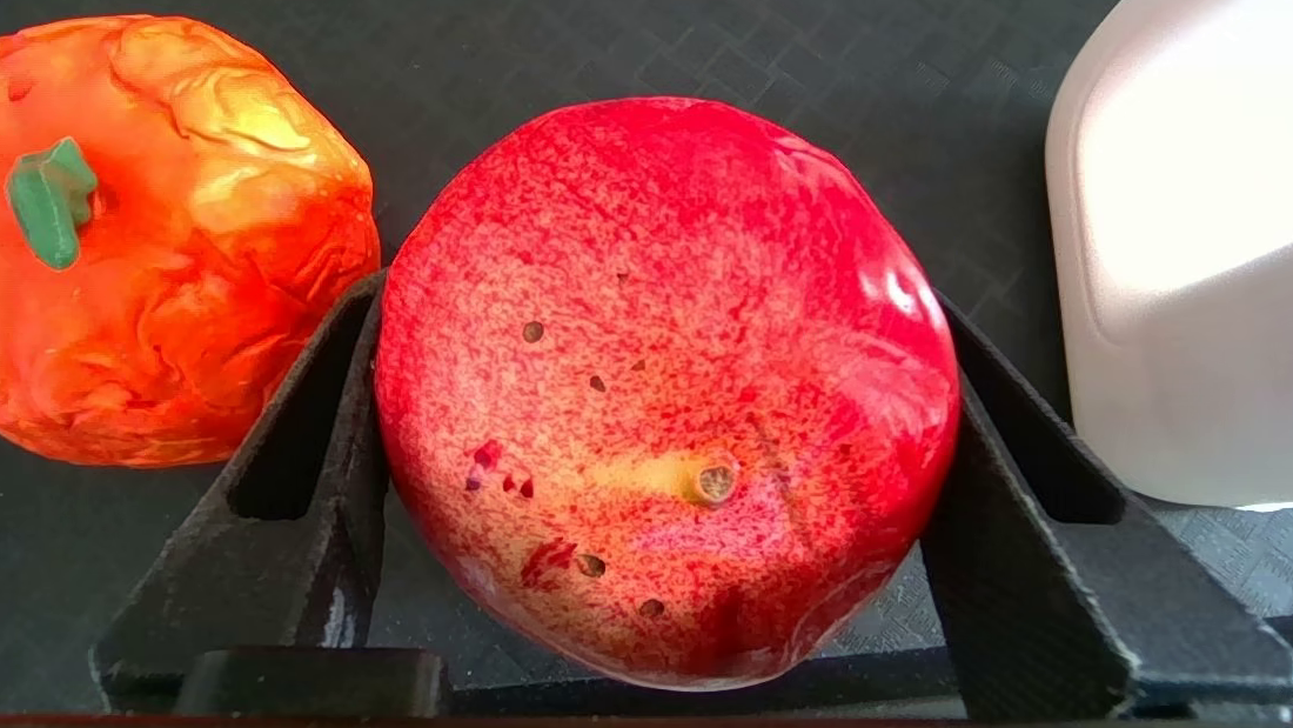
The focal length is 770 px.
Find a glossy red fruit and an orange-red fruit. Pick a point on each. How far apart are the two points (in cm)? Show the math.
Glossy red fruit: pixel (665, 385), depth ≈ 7.3 cm
Orange-red fruit: pixel (113, 245), depth ≈ 10.4 cm
Offset in the image plane ≈ 7.4 cm
Depth offset = 10.4 - 7.3 = 3.1 cm
Total distance = √(offset in the image plane² + depth offset²) = √(7.4² + 3.1²) = 8.0 cm
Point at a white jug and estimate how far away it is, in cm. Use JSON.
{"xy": [1201, 245], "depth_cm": 12.6}
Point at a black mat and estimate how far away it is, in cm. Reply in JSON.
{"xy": [529, 7], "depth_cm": 17.3}
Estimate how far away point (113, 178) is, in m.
0.107
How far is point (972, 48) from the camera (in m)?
0.165
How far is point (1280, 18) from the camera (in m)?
0.110
